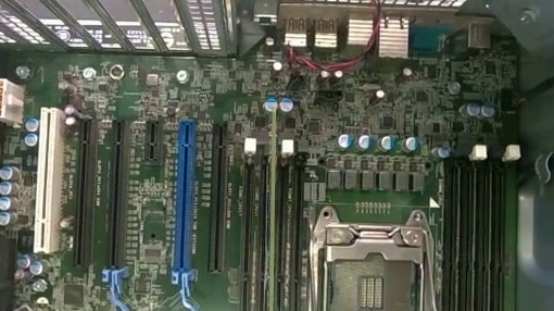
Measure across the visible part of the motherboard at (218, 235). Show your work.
Actual span ~ 30.7 cm
Edges: (18, 242), (514, 226)
Span in pixels = sqrt((514 - 18)**2 + (242 - 226)**2) = 496 px
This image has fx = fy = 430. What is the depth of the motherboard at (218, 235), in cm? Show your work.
Distance = focal length * actual span / span in pixels = 430 * 30.7 / 496 = 26.6 cm
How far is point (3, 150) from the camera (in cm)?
26.4
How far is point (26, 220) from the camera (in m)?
0.263
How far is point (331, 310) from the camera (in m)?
0.260
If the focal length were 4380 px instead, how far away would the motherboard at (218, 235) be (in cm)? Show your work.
Distance = focal length * actual span / span in pixels = 4380 * 30.7 / 496 = 271.1 cm
